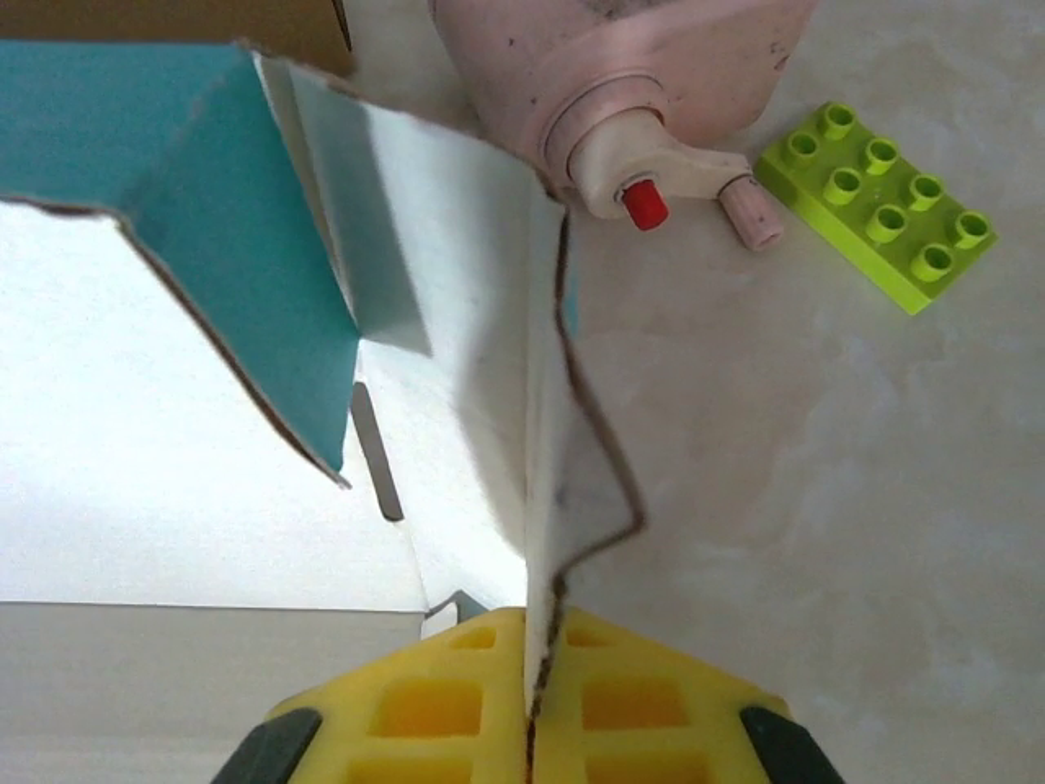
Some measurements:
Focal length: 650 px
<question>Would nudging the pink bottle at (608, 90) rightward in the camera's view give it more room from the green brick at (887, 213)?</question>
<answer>No.</answer>
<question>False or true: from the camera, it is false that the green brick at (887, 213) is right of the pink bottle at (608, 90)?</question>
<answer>False.</answer>
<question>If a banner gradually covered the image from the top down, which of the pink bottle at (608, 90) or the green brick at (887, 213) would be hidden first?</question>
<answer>The pink bottle.</answer>
